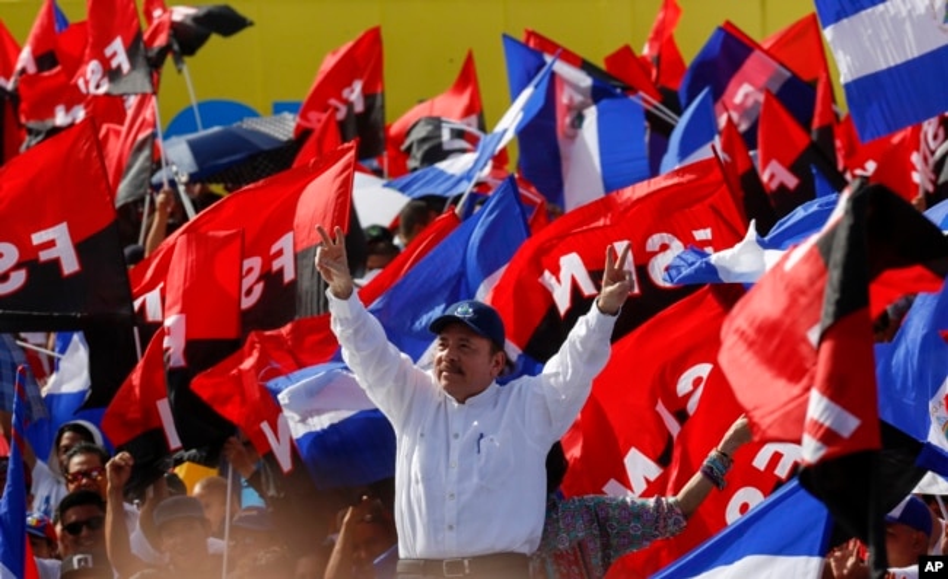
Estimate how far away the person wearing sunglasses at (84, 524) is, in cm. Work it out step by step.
Endpoints: (81, 490), (81, 553)
Actual size ≈ 22.7 cm
Size in the image = 553 − 490 = 63 px
Focal length ≈ 4450 px
Depth = focal length × actual size / size in the image = 4450 × 22.7 / 63 = 1603.4 cm
